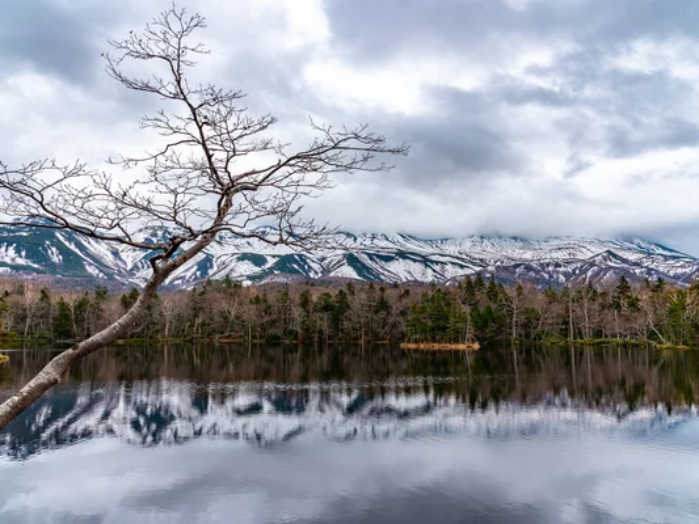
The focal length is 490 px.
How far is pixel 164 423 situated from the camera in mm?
22518

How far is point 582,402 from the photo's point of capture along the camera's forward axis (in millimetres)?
26637

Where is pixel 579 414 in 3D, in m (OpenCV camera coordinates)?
(11.09, 7.38, 23.72)

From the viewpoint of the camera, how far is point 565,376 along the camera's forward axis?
3672 cm

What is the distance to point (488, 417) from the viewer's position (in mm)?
23130

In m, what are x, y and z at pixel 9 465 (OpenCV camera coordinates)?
(-11.22, 6.74, 16.30)

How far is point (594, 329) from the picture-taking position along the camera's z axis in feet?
255

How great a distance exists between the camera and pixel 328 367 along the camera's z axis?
148ft

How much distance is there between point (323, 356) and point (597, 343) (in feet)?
140

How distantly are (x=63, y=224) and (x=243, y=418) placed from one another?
20826 mm

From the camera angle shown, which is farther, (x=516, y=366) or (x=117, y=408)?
(x=516, y=366)

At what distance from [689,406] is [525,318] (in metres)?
55.7

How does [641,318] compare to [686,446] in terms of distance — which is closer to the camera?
[686,446]

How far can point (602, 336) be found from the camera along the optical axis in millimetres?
78276

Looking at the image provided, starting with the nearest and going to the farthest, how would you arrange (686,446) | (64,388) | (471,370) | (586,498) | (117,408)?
(586,498) < (686,446) < (117,408) < (64,388) < (471,370)

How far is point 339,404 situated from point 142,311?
937 inches

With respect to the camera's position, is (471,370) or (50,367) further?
(471,370)

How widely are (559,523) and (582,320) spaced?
2879 inches

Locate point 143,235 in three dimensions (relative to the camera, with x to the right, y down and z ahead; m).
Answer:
(-2.14, -0.28, 5.11)

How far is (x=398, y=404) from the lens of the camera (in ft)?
87.7

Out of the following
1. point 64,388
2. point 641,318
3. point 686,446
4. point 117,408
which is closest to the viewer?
point 686,446

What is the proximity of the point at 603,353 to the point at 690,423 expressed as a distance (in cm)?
4026

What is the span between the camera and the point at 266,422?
22.6 m
